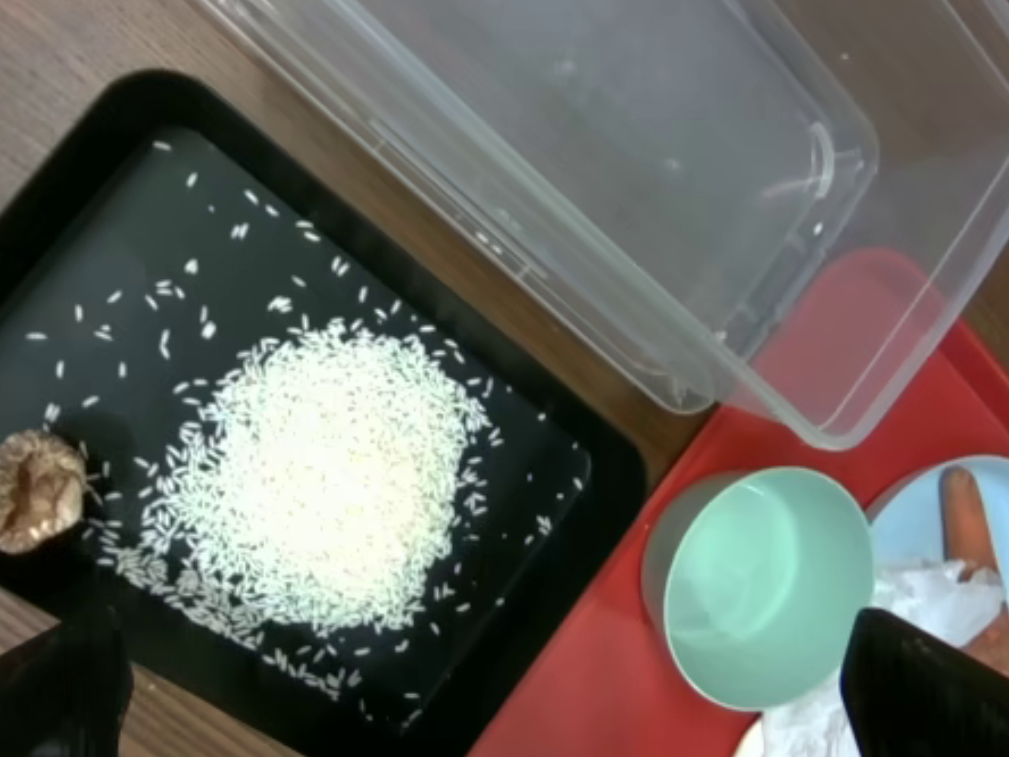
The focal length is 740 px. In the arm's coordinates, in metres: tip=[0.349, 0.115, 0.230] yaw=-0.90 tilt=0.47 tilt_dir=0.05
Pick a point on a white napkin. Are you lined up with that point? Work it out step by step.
White napkin: at (948, 608)
Where the gripper would land: (334, 423)
Offset right in the picture ≈ 0.303 m
Offset up in the picture ≈ -0.098 m
Picture right, in the arm's axes = (cos(yaw), sin(yaw)) = (cos(-0.90), sin(-0.90)) = (0.622, -0.783)
Picture up, in the arm's axes = (-sin(yaw), cos(yaw)) = (0.783, 0.622)
Move = offset right × picture right + offset up × picture up = 0.303 × (0.622, -0.783) + (-0.098) × (0.783, 0.622) = (0.112, -0.298) m
Target = tip + move = (0.349, 0.115) + (0.112, -0.298) = (0.461, -0.183) m
Length of the move = √(0.112² + (-0.298)²) = 0.318 m
Lined up (within 0.02 m)? 0.318 ≥ 0.02, so no
